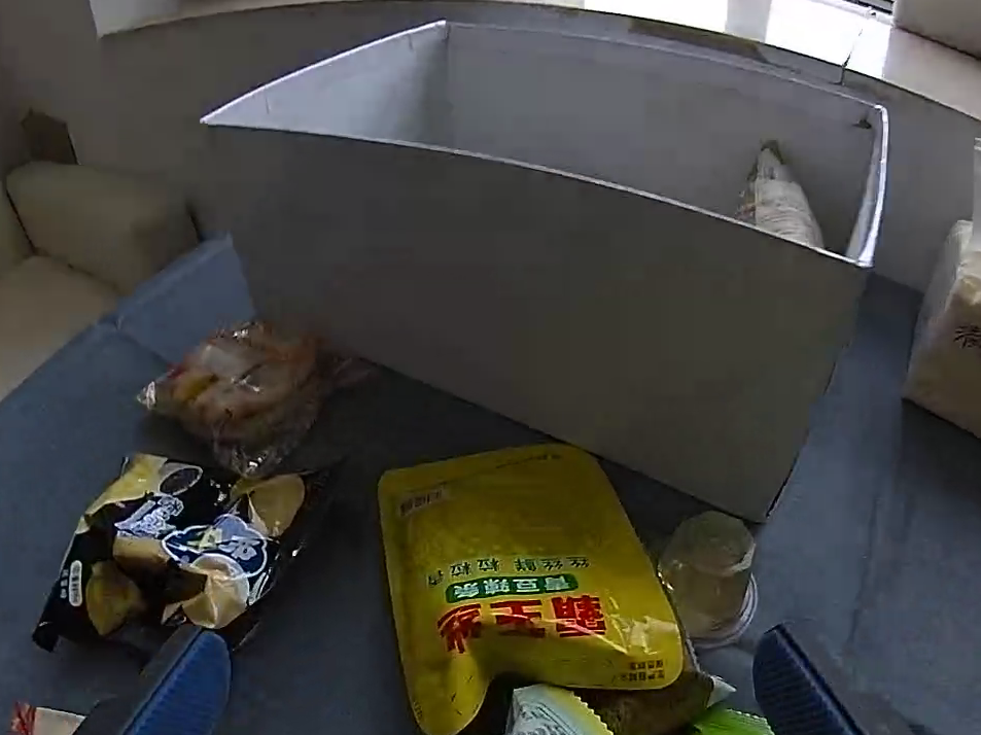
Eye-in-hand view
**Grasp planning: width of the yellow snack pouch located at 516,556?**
Around 8.2 centimetres, I'd say.

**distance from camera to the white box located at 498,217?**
The camera is 20.1 centimetres from the white box located at 498,217.

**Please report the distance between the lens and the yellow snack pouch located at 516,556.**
Roughly 19.4 centimetres.

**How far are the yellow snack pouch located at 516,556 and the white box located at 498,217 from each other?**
My estimate is 11.1 centimetres.

